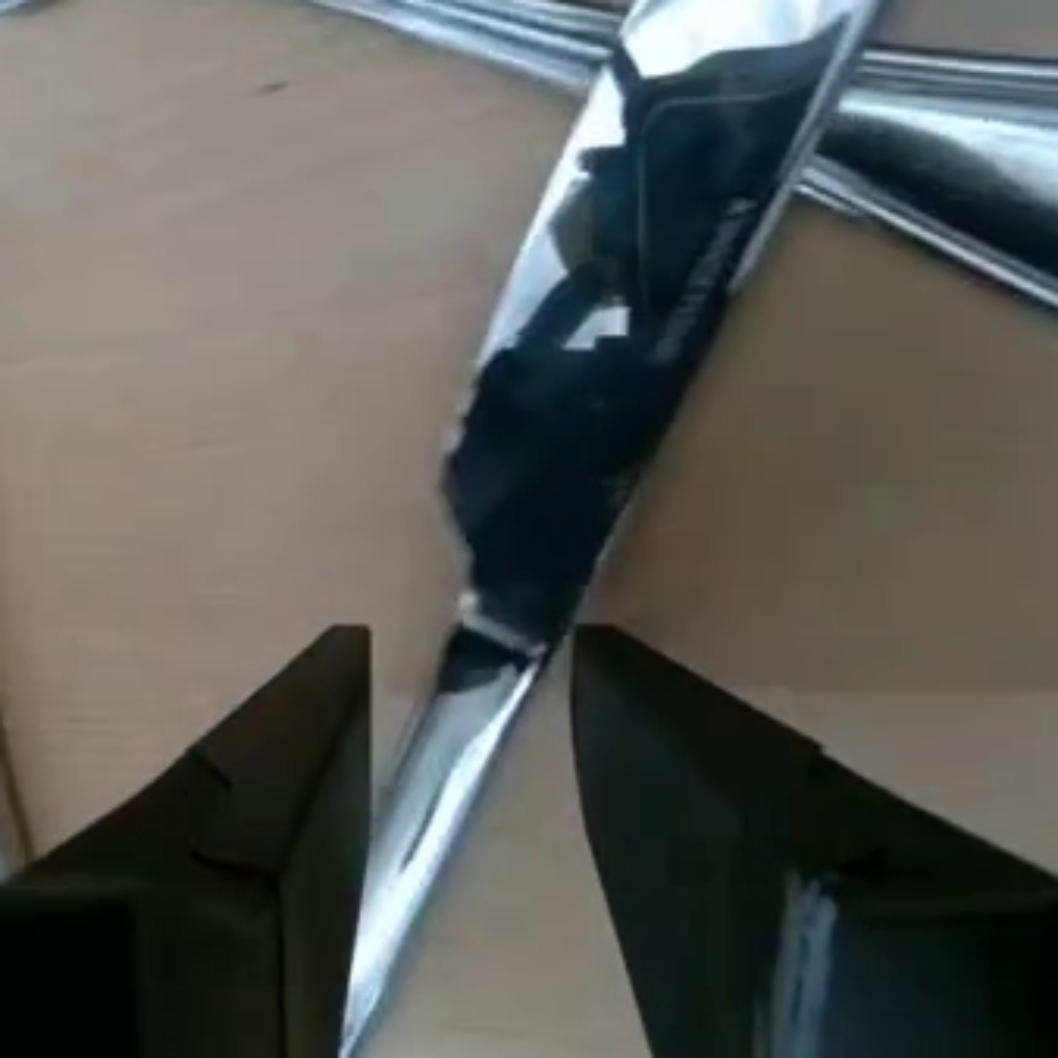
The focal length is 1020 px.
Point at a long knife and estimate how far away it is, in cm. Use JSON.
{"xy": [752, 10], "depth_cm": 9.3}
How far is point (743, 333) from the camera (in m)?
0.10
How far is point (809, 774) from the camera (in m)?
0.07
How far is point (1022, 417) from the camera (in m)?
0.10
